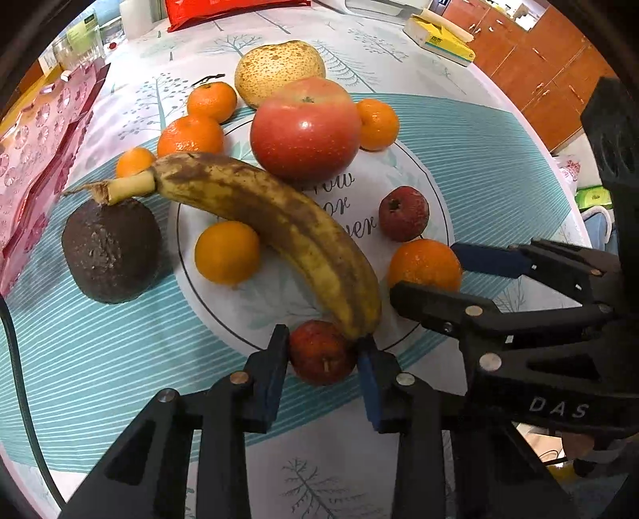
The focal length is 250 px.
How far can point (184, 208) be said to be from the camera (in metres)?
0.137

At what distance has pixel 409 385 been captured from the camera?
2.69 inches

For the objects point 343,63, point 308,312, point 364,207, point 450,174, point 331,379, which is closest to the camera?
point 331,379

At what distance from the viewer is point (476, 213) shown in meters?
0.182

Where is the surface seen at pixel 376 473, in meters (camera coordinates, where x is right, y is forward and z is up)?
(0.037, 0.115, -0.130)

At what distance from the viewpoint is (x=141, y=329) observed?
114mm

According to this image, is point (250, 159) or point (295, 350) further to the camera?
point (250, 159)

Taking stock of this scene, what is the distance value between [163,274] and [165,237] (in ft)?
0.078

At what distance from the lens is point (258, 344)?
0.126 metres

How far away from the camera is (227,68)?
181 millimetres

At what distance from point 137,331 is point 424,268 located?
0.165m

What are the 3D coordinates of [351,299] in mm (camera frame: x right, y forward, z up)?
(14, 103, -12)

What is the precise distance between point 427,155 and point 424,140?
0.021 metres

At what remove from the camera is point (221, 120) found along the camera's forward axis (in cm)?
14.9

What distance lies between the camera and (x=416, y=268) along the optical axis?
0.121 meters

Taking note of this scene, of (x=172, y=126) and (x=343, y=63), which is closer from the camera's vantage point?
(x=172, y=126)

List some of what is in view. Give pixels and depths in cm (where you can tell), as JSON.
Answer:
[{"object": "dark brown round fruit", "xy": [111, 250]}, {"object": "small red fruit", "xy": [319, 355], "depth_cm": 10.0}, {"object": "speckled yellow pear", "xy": [279, 70], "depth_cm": 12.4}, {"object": "brown-spotted banana", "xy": [271, 224]}, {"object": "big red apple", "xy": [305, 128], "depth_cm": 9.2}]

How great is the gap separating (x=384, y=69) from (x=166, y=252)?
31.4 centimetres
